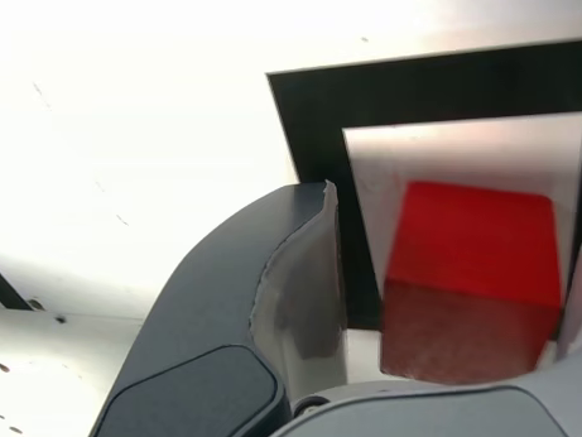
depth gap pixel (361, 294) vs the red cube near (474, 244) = 6.1 cm.
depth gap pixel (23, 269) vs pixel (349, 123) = 10.5 cm.
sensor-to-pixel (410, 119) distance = 12.8 cm.
